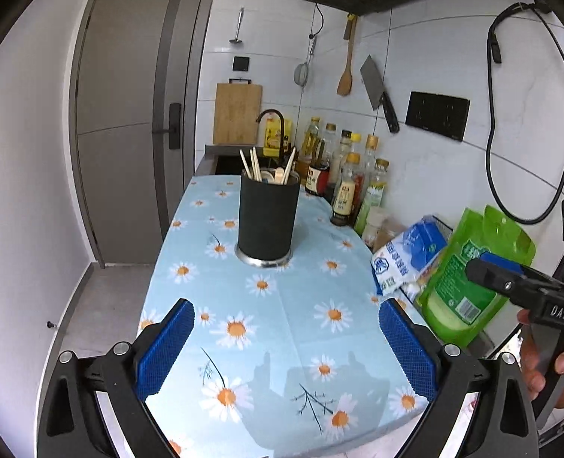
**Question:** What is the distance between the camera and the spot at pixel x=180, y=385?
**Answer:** Roughly 21.1cm.

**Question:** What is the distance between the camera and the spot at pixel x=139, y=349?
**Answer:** Roughly 6.5cm.

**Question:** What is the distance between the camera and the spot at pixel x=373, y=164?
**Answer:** Roughly 54.6cm.

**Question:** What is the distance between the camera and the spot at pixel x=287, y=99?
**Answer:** Roughly 121.1cm.

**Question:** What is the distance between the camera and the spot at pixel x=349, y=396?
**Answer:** Roughly 22.3cm.

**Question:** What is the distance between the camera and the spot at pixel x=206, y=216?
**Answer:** Roughly 58.1cm.

